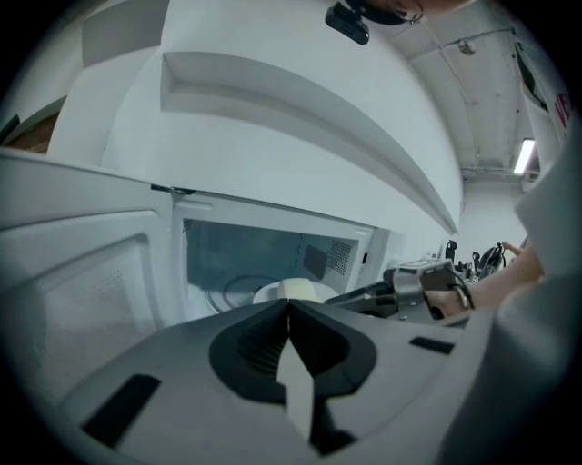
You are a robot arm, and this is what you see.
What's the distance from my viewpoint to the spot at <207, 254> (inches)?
13.9 in
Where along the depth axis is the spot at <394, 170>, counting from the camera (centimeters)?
75.8 cm
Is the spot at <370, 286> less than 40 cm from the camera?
yep
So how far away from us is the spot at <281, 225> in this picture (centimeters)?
17.5 cm
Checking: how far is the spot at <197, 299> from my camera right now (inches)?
8.6 in
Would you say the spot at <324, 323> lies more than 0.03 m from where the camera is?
yep
